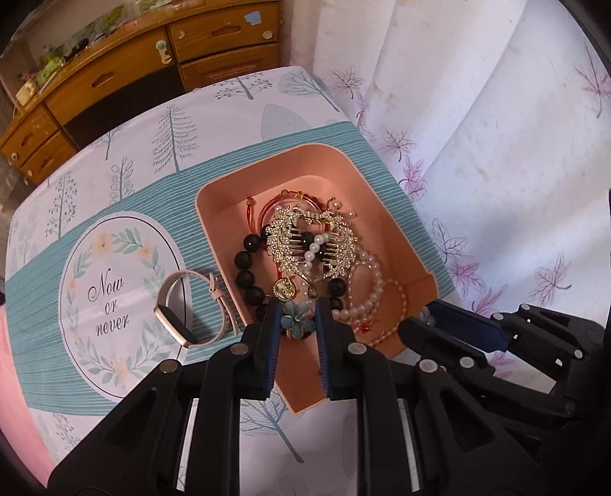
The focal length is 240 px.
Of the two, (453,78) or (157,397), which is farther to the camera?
(453,78)

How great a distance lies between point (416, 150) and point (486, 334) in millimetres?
412

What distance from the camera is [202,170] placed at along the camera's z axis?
0.230 m

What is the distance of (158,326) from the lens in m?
0.171

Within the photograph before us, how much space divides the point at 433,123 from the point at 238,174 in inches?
11.93

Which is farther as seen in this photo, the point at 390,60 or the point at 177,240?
the point at 390,60

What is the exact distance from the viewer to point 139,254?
0.193 m

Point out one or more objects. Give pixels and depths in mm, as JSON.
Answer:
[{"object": "pink tray", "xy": [385, 214], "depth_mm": 171}]

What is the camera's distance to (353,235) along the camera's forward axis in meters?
0.208

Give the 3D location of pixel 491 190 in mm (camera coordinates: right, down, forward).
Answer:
(233, -60, 210)

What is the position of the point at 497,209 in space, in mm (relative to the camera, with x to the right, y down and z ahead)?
(249, -39, 216)

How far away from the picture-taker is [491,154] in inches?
7.35

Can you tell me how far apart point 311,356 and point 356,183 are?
14.7 cm

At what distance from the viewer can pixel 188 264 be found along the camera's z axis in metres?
0.193

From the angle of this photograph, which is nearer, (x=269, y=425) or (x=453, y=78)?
(x=269, y=425)

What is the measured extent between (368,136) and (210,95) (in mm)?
304

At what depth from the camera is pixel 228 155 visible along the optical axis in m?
0.237

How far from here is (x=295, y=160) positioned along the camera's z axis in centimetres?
20.2
